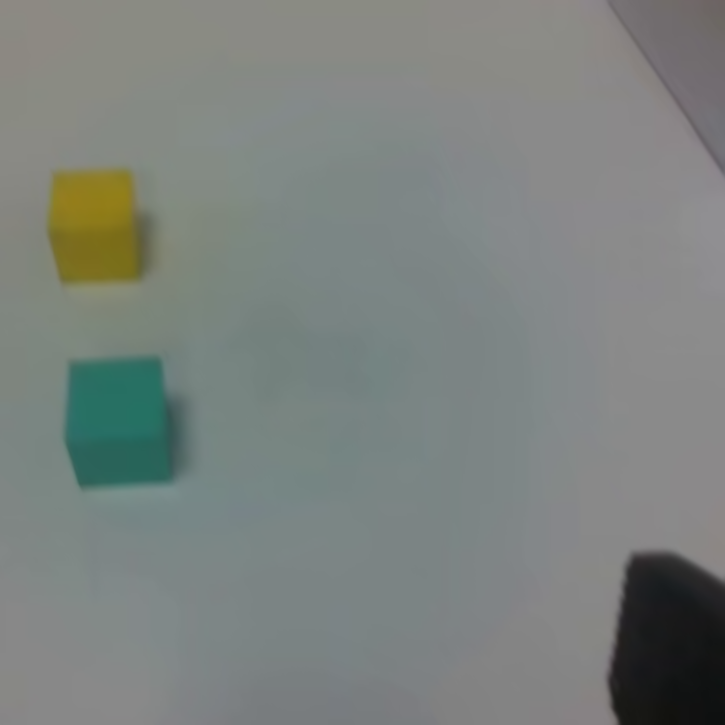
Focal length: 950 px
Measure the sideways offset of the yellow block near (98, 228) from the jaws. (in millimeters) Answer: 54 millimetres left
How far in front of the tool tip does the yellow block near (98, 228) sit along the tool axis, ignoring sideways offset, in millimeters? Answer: 344 millimetres
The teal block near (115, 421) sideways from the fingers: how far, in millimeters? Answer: 40 millimetres left
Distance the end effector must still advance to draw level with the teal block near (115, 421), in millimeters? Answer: 240 millimetres
